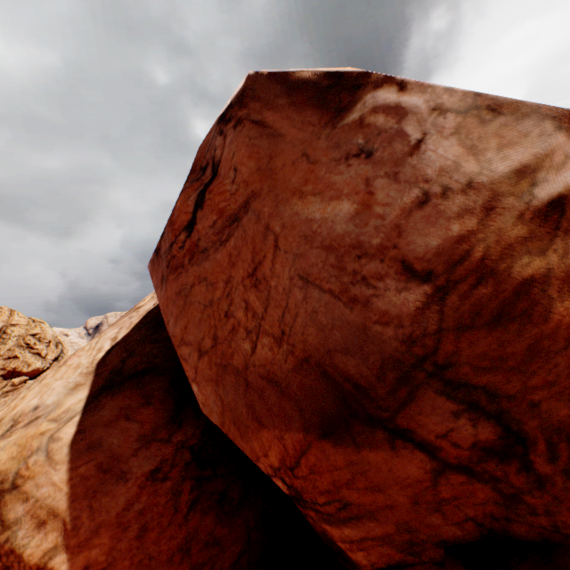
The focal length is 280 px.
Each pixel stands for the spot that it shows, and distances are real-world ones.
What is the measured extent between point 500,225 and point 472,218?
31 centimetres

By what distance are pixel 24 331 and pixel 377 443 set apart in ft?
217

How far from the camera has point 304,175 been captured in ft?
17.0

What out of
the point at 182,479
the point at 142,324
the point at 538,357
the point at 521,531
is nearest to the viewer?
the point at 538,357

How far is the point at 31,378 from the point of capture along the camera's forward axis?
4981cm

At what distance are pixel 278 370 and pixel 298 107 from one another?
507cm

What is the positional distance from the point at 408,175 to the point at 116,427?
8875 millimetres

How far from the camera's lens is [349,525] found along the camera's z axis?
5047 millimetres

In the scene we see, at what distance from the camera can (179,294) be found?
7.27 meters

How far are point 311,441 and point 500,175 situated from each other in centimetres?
486

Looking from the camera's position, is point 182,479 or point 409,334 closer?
point 409,334

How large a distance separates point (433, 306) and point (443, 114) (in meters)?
2.84

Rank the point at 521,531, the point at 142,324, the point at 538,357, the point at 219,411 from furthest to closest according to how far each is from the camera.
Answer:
the point at 142,324, the point at 219,411, the point at 521,531, the point at 538,357

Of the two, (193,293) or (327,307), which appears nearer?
(327,307)

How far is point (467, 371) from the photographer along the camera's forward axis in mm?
3537

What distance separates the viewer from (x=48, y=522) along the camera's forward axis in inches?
270

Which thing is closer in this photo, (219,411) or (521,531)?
(521,531)

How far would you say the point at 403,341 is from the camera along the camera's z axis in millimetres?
3646

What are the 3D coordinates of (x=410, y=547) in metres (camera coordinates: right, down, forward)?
(2.17, 4.55, 4.95)

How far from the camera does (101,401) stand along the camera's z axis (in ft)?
26.2

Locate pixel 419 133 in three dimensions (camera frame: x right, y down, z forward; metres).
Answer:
(1.99, -2.24, 4.21)

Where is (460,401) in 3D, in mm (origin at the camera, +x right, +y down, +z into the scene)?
(2233, 1483, 3637)

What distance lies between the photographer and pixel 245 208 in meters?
6.07
